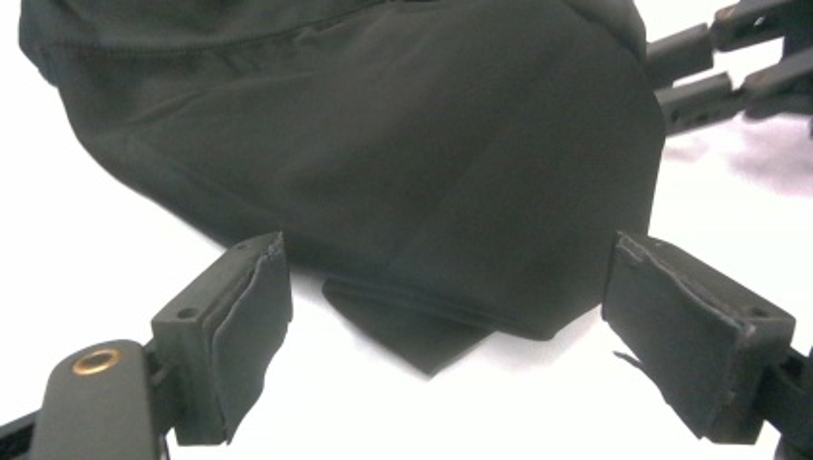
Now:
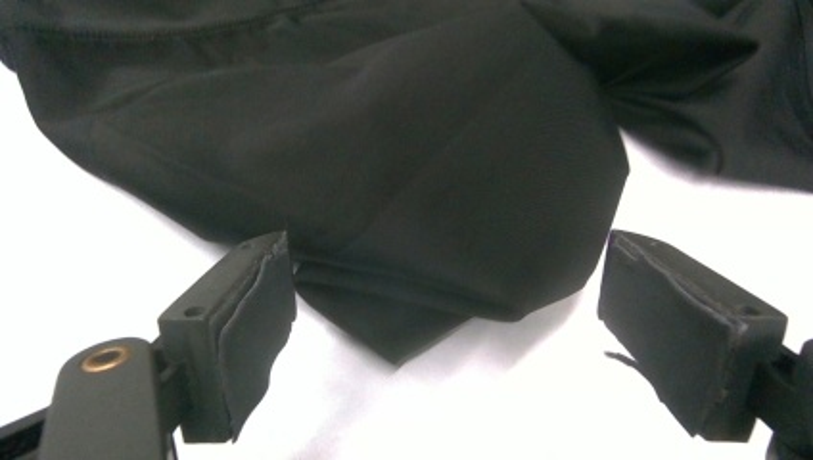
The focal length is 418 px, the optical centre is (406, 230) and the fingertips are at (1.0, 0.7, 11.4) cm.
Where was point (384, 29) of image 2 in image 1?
[410, 36]
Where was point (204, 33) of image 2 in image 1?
[233, 47]
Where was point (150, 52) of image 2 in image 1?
[182, 67]
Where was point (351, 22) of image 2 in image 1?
[376, 34]
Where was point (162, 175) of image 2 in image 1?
[193, 194]
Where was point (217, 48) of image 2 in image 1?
[248, 59]
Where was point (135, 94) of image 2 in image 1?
[167, 109]
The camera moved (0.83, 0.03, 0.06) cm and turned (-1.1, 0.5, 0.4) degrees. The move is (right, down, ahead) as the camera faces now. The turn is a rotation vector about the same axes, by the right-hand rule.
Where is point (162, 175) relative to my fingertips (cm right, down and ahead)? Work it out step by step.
In image 1: (193, 194)
Lens distortion: small
With the camera's turn undone = (193, 194) rotated by (1.1, -0.5, -0.4) degrees = (188, 187)
Disparity in x = 188 - 162 = 26 px
Pixels from centre = 188 - 406 = -218 px
Depth = (focal length * move right - pixels from centre * move ahead) / disparity = (418 * 0.83 - (-218) * 0.06) / 26 = (346.94 - (-13.08)) / 26 = 360.02 / 26 = 13.8 cm
Right of the camera = (x - centre x) * depth / focal length = (162 - 406) * 13.8 / 418 = -8.1 cm
Down from the camera = (y - centre y) * depth / focal length = (175 - 230) * 13.8 / 418 = -1.8 cm
From the fingertips = (right, down, depth) - fingertips = (-8.1, -1.8, 13.8) - (1.0, 0.7, 11.4) = (-9.1, -2.5, 2.4) cm
Between the fingers? no
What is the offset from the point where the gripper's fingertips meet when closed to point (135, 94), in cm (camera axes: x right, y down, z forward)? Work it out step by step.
In image 1: (167, 109)
Lens distortion: small
With the camera's turn undone = (167, 109) rotated by (1.1, -0.5, -0.4) degrees = (160, 101)
Disparity in x = 160 - 135 = 25 px
Pixels from centre = 160 - 406 = -246 px
Depth = (focal length * move right - pixels from centre * move ahead) / disparity = (418 * 0.83 - (-246) * 0.06) / 25 = (346.94 - (-14.76)) / 25 = 361.7 / 25 = 14.5 cm
Right of the camera = (x - centre x) * depth / focal length = (135 - 406) * 14.5 / 418 = -9.4 cm
Down from the camera = (y - centre y) * depth / focal length = (94 - 230) * 14.5 / 418 = -4.7 cm
From the fingertips = (right, down, depth) - fingertips = (-9.4, -4.7, 14.5) - (1.0, 0.7, 11.4) = (-10.4, -5.4, 3.1) cm
Between the fingers? no
